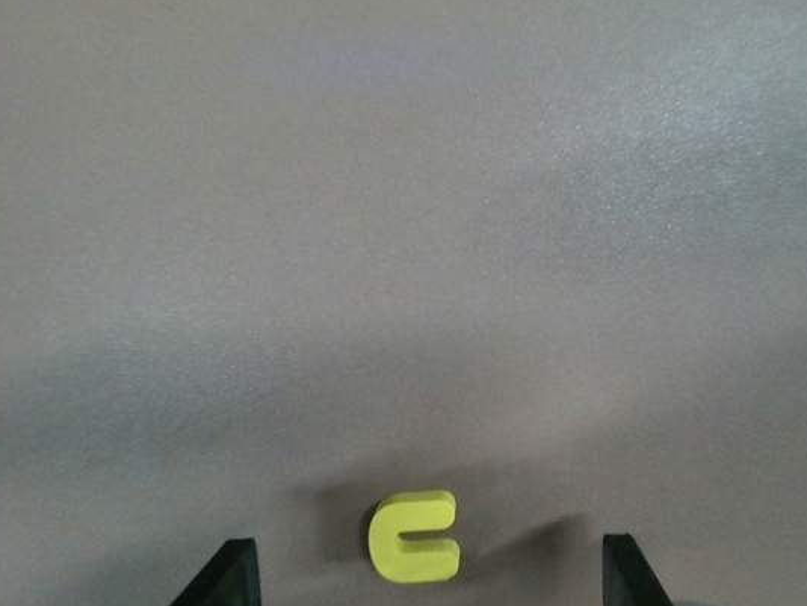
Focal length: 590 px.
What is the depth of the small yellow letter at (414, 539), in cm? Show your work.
Real size ≈ 2.5 cm
Edge pixels: (414, 493), (414, 582)
Size in pixels = 582 - 493 = 89 px
Depth = focal length * real size / size in pixels = 590 * 2.5 / 89 = 16.6 cm
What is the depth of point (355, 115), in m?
0.155
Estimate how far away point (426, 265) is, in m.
0.159
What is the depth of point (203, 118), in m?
0.155
